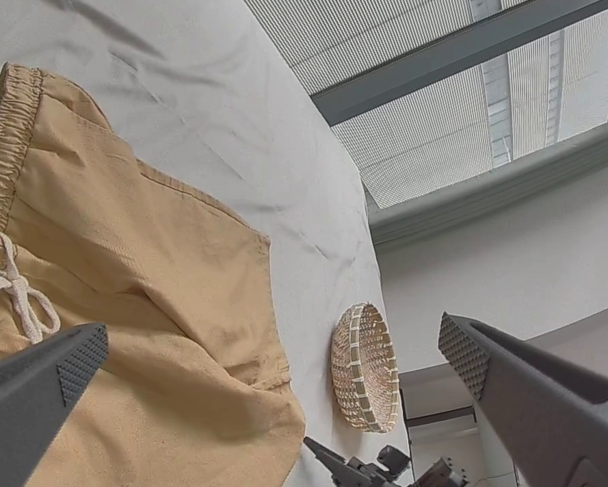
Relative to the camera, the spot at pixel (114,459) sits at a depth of 27 cm.
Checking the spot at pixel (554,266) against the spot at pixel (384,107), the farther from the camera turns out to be the spot at pixel (554,266).
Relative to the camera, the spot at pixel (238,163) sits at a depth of 59 cm.
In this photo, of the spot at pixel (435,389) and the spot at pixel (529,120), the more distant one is the spot at pixel (435,389).
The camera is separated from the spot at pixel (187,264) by 41 cm.
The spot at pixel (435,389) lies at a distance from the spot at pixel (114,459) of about 262 cm.
